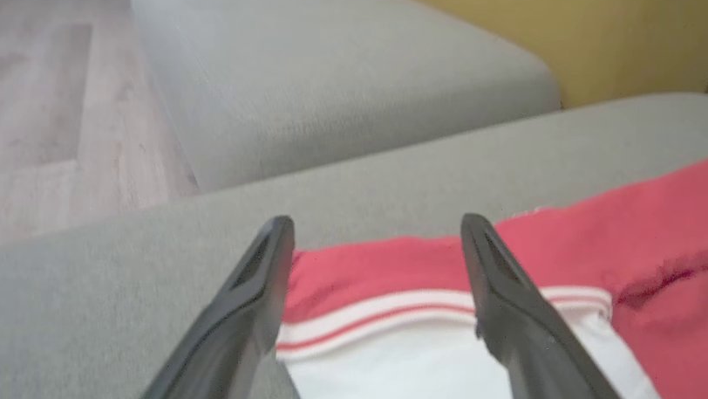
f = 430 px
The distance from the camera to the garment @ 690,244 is 251mm.
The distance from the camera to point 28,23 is 1864mm.
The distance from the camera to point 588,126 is 434mm.
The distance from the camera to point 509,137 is 415mm.
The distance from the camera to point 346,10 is 784mm.
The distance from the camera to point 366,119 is 516mm.
